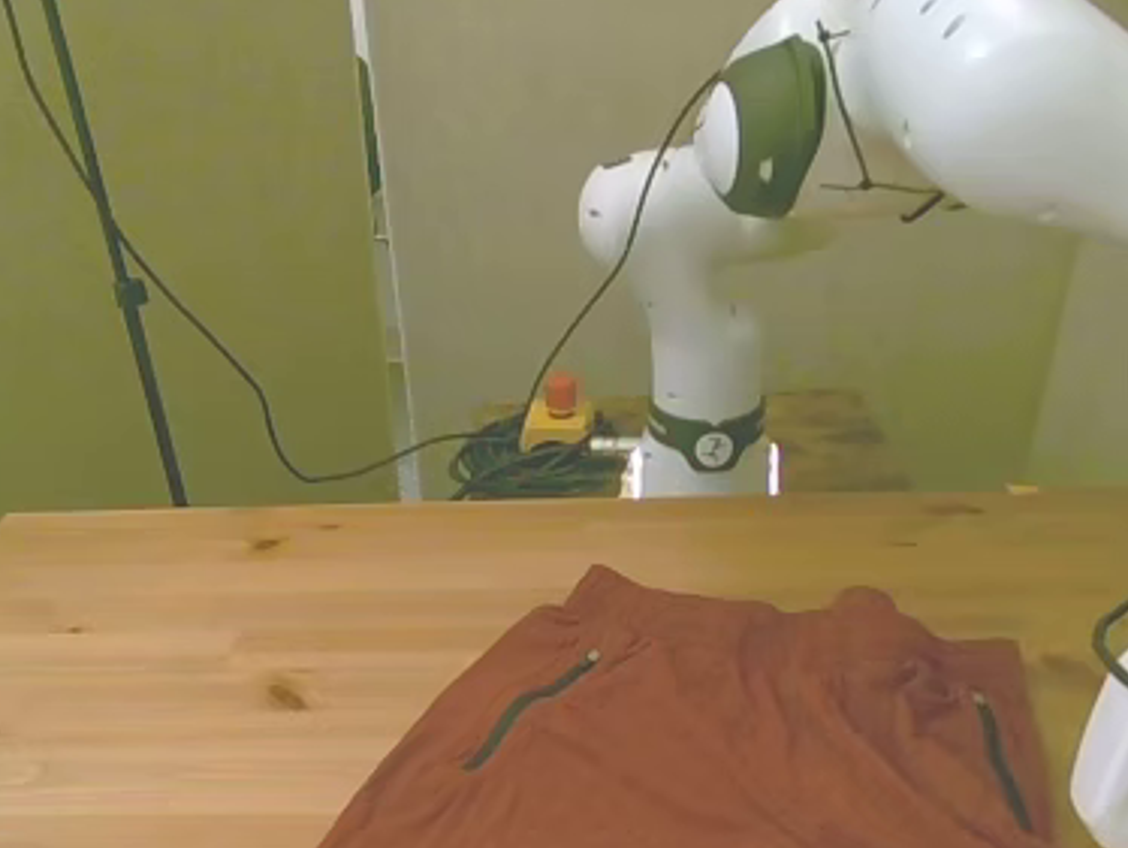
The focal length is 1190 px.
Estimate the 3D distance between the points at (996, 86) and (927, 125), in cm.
4.2
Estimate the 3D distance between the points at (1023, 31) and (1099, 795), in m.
0.370
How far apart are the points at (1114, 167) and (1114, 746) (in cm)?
31.5
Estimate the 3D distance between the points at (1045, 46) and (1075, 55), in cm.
1.4
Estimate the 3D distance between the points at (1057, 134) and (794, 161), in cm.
18.7
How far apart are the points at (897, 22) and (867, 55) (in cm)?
3.7
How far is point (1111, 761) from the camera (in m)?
0.409
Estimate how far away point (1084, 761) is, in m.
0.435
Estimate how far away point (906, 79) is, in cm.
61.7
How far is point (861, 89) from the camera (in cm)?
68.8
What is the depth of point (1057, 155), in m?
0.574
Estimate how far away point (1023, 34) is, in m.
0.564
